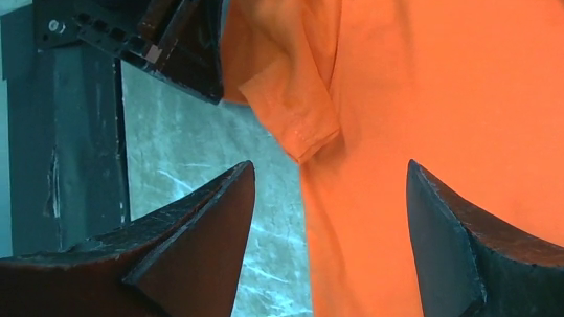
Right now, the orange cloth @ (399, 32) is 6.6in from the gripper tips.
